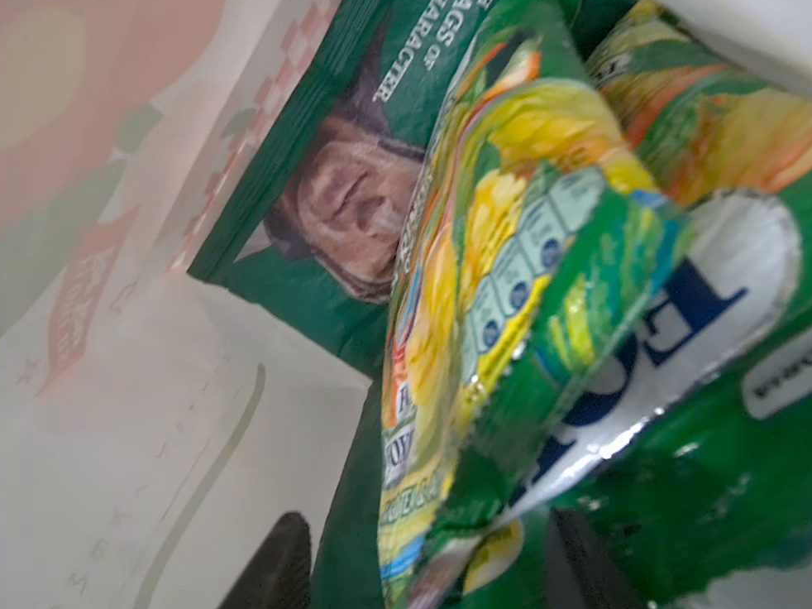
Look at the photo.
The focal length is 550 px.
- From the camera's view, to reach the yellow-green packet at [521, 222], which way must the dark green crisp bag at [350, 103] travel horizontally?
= right
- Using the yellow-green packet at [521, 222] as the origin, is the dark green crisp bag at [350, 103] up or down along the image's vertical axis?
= up
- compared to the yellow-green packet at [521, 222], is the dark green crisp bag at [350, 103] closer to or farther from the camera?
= farther
